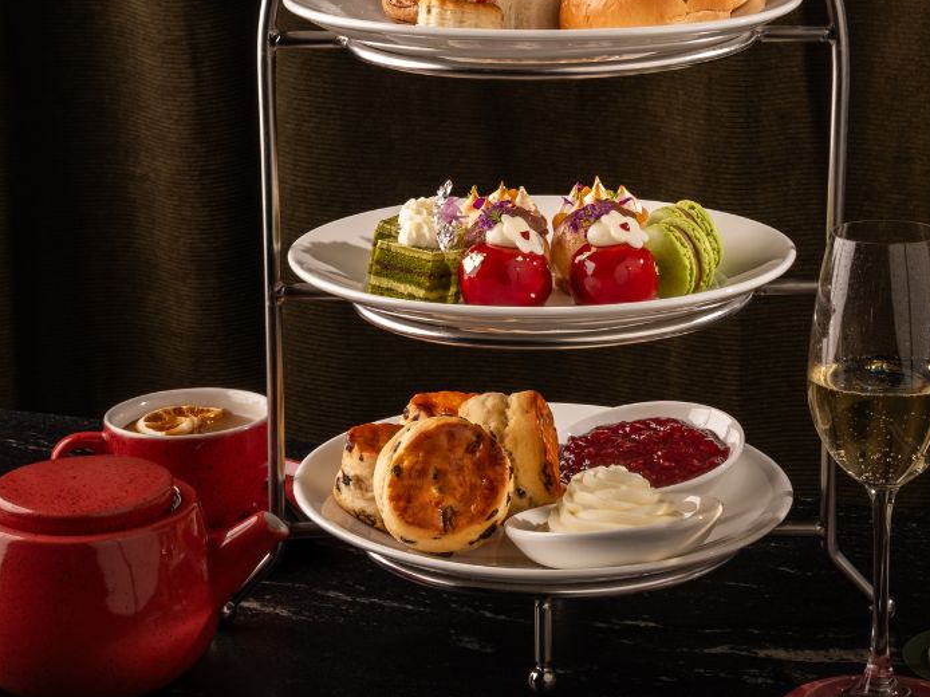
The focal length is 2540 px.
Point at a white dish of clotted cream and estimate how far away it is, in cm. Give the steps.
Position in the image: (611, 522)
Edge pixels: (507, 532), (721, 511)
Apparent size = sqrt((721 - 507)**2 + (532 - 511)**2) = 215 px
Real size ~ 9.6 cm
Distance = focal length * real size / apparent size = 2540 * 9.6 / 215 = 113.4 cm
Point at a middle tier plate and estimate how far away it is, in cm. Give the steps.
Position in the image: (556, 317)
Edge pixels: (291, 268), (777, 276)
Apparent size = sqrt((777 - 291)**2 + (276 - 268)**2) = 486 px
Real size ~ 21.7 cm
Distance = focal length * real size / apparent size = 2540 * 21.7 / 486 = 113.4 cm
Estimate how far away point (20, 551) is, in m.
1.10
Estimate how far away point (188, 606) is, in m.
1.13
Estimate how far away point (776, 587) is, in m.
1.24
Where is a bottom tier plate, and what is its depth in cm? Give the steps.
Position in the image: (515, 571)
Edge pixels: (306, 515), (780, 523)
Apparent size = sqrt((780 - 306)**2 + (523 - 515)**2) = 474 px
Real size ~ 21.4 cm
Distance = focal length * real size / apparent size = 2540 * 21.4 / 474 = 114.7 cm
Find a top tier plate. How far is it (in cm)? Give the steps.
Position in the image: (524, 48)
Edge pixels: (283, 0), (793, 8)
Apparent size = sqrt((793 - 283)**2 + (8 - 0)**2) = 510 px
Real size ~ 22.4 cm
Distance = focal length * real size / apparent size = 2540 * 22.4 / 510 = 111.6 cm
